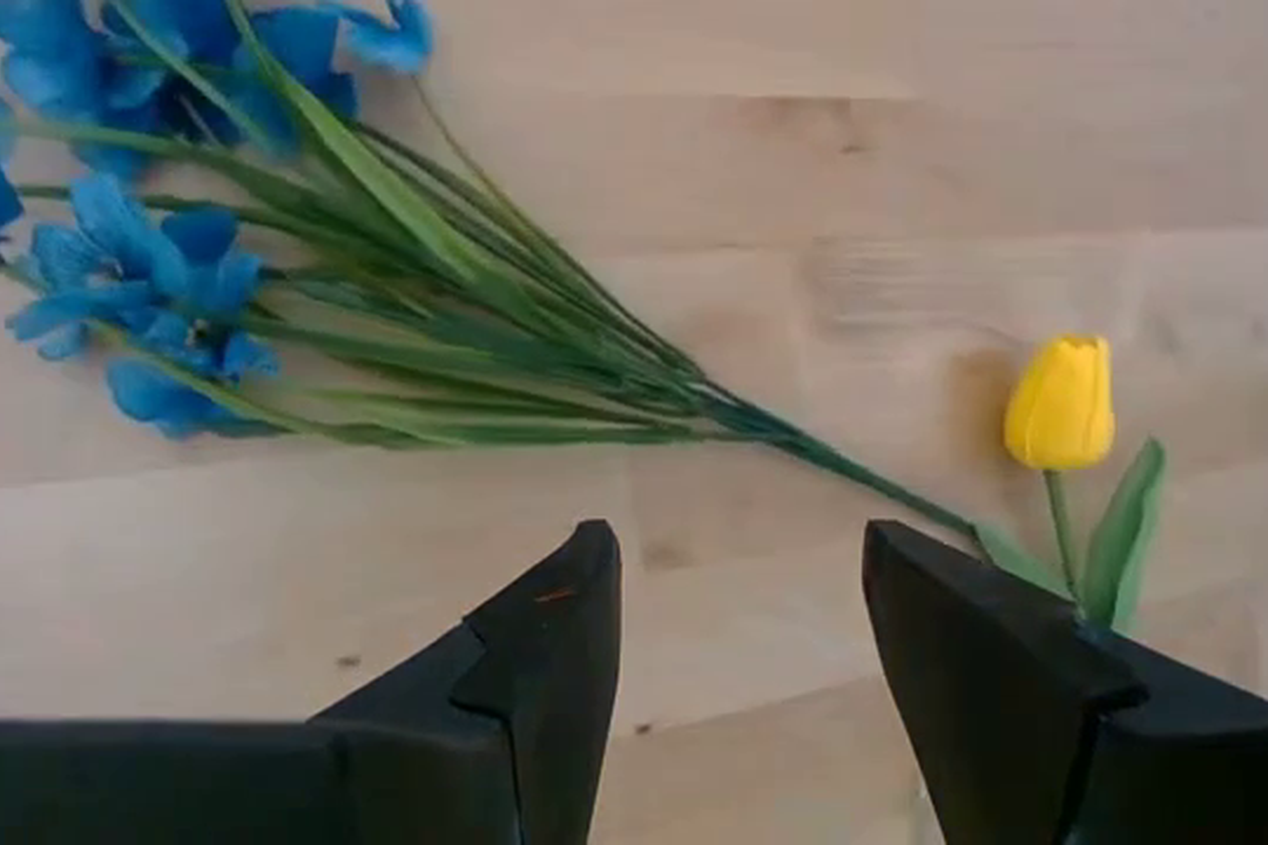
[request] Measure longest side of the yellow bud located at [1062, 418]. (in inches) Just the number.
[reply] 1.7
